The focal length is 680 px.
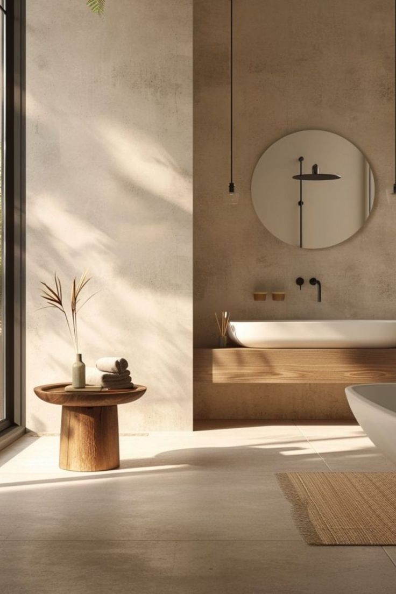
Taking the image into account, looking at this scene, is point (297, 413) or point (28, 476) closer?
point (28, 476)

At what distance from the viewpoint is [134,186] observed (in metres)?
4.45

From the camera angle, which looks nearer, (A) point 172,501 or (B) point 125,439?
(A) point 172,501

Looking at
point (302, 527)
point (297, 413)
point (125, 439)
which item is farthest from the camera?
point (297, 413)

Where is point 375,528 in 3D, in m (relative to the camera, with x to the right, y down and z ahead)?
(0.65, 0.85, 2.50)

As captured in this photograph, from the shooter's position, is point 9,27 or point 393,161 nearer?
point 9,27

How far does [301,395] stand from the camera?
201 inches

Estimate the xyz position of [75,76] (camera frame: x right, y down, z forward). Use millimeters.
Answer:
(-802, -1446, 4449)

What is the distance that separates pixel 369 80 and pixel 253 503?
3.57 m

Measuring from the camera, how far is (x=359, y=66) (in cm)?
516

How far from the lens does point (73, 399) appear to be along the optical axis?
3270 mm

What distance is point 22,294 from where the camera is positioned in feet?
14.5

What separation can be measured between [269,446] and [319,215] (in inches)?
74.6

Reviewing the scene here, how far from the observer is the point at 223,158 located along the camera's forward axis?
5.15 meters

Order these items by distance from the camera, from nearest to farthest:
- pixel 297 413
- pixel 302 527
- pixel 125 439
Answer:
pixel 302 527 → pixel 125 439 → pixel 297 413

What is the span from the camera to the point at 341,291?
5105 mm

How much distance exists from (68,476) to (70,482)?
11cm

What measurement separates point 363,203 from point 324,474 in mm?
2461

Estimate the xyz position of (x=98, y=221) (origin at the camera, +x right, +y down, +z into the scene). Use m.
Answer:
(-0.65, -0.49, 4.44)

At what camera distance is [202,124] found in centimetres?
515

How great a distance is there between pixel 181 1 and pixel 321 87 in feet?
4.26

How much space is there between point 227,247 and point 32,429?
1.92m

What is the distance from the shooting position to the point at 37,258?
442 centimetres
